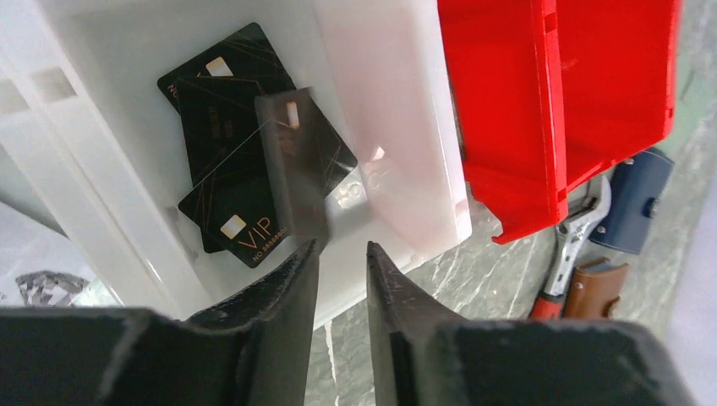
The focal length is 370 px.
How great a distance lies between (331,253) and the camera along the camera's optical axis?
217 millimetres

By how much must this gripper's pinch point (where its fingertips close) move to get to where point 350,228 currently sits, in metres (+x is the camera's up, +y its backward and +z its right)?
(0.003, -0.075, 0.002)

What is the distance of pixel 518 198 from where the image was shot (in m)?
0.227

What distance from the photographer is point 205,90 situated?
16.5 cm

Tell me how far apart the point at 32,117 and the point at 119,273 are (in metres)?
0.044

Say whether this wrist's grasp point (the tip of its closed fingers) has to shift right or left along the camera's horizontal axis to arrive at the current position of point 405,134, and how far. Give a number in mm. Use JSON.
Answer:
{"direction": "right", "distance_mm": 27}

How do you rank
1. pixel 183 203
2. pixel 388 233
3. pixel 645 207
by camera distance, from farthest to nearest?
pixel 645 207 → pixel 388 233 → pixel 183 203

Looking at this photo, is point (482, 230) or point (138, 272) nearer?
point (138, 272)

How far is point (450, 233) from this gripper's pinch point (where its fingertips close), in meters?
0.051

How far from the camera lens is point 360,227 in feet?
0.740

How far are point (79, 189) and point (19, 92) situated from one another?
0.025 m

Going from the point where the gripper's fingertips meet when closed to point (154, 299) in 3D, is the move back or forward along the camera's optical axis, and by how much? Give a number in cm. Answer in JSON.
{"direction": "back", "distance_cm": 4.2}

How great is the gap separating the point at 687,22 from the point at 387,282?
0.464 meters

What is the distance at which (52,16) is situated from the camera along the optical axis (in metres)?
0.131

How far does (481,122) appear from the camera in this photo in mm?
224

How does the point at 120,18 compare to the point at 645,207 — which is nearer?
the point at 120,18

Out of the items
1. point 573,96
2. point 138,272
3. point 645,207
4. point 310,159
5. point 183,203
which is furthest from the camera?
point 645,207

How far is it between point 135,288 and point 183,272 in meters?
0.013

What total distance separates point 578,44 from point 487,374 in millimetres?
283

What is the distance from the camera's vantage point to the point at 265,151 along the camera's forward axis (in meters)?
0.185

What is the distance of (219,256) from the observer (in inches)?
7.48

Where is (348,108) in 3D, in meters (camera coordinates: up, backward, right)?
(0.052, -0.197, -0.005)

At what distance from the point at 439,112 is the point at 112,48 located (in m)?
0.133

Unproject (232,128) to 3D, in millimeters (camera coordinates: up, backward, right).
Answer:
(37, -175, -60)

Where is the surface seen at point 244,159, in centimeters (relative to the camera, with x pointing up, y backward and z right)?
(2.3, -18.1, -5.6)

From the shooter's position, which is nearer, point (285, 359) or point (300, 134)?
point (285, 359)
